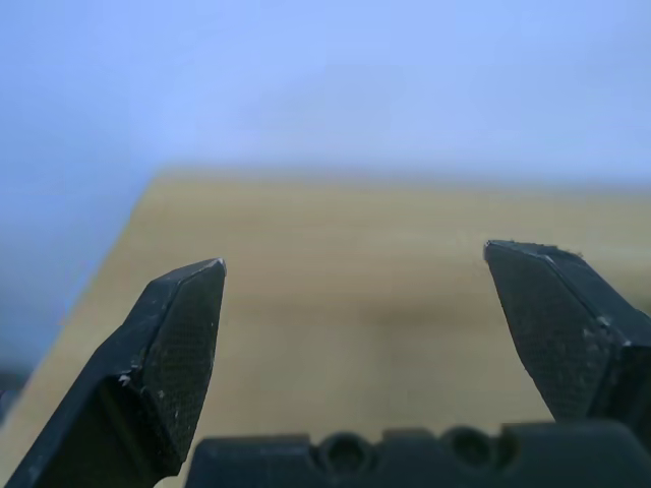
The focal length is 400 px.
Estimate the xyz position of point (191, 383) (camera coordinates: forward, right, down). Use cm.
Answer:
(7.6, -2.5, 2.6)

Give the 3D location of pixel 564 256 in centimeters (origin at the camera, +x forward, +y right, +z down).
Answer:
(7.8, 4.7, 0.2)

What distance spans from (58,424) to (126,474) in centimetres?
1.5

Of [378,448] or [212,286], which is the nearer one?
[378,448]

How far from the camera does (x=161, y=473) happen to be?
0.226 ft

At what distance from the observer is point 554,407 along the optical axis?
0.07 m

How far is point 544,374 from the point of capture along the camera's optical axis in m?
0.08

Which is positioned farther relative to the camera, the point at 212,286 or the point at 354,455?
the point at 212,286

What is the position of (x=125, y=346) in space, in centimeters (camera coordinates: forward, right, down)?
(6.3, -3.2, 1.6)

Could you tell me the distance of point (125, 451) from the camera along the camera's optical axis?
0.06 m

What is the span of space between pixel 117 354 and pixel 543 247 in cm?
8.2

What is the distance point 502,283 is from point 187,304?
7.0 cm

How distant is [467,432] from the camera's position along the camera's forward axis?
0.06 metres

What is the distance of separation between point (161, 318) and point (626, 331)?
7.4cm

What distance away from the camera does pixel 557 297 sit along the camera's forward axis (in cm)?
7.2

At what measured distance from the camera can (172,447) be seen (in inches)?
2.62

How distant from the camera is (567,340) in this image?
69 mm

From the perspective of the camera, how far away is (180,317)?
0.07m

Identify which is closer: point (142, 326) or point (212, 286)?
point (142, 326)

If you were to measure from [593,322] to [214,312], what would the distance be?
0.245ft
